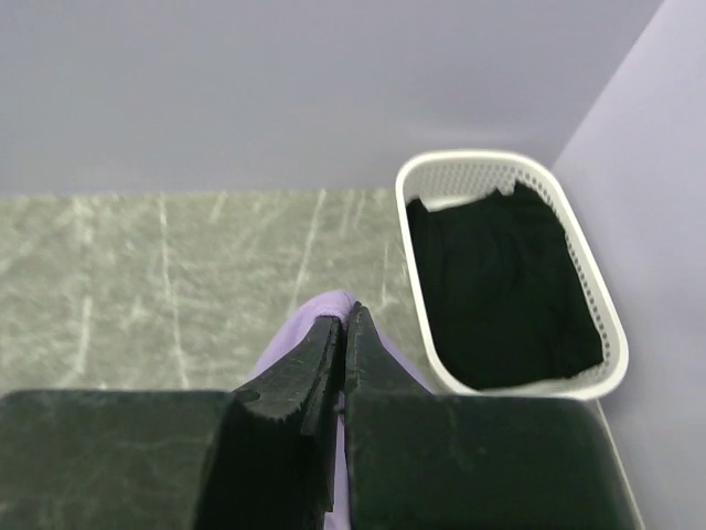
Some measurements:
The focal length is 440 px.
Measured from the camera, the surface at (x=99, y=304) is 0.551 m away.
From the viewpoint, the surface at (x=367, y=233) is farther than the surface at (x=161, y=94) by approximately 0.127 m.
The distance between the lens and the surface at (x=535, y=137) is 0.633 m.
